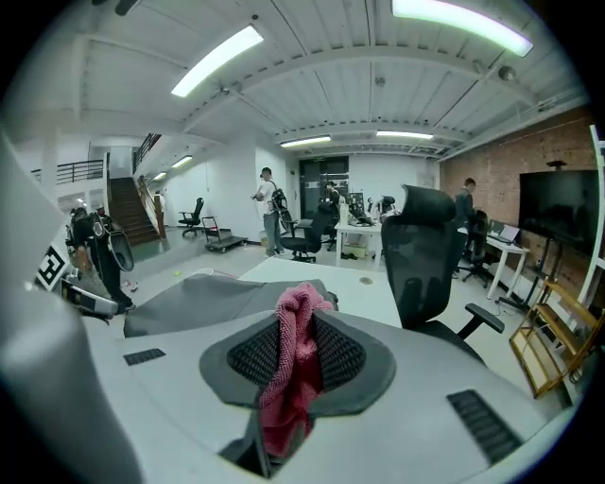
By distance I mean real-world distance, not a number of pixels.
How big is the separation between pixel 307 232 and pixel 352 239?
1.141 metres

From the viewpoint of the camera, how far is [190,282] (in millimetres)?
339

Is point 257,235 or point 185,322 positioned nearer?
point 185,322

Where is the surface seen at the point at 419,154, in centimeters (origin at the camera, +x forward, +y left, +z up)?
(320.3, -362.8, 257.0)

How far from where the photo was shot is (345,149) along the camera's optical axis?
406.4 cm

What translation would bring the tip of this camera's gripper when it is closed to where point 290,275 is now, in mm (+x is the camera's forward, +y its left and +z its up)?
(520, 32, -109)

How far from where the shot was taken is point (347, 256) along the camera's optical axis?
2.661m

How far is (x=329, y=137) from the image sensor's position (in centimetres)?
272.2

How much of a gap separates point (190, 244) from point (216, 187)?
5.745 ft

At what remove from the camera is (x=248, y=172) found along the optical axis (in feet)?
10.482

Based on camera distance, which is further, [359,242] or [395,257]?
[359,242]

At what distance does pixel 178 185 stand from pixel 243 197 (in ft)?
11.583

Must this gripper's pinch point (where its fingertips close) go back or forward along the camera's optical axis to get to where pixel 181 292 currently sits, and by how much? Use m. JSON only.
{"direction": "forward", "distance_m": 0.187}

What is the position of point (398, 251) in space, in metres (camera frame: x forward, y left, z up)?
(0.531, -0.416, -0.053)

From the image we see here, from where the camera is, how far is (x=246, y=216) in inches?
138.75

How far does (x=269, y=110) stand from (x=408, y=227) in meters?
3.163

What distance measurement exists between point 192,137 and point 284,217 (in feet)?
9.569

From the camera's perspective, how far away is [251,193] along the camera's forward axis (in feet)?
10.822

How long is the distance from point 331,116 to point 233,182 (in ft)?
9.346

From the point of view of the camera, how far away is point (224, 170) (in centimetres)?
343.1

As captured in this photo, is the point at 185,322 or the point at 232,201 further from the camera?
the point at 232,201

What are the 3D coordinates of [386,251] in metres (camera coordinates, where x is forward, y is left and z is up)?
(0.536, -0.357, -0.052)

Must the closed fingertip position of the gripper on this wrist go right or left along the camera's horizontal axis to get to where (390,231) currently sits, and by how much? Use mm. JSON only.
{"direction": "right", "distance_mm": 384}

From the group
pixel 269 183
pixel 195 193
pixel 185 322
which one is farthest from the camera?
pixel 195 193

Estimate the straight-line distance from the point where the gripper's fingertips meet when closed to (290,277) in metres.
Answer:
0.514

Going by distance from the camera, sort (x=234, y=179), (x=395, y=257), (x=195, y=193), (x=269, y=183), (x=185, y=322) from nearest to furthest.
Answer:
(x=185, y=322) → (x=395, y=257) → (x=269, y=183) → (x=234, y=179) → (x=195, y=193)

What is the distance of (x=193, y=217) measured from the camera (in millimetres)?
3699
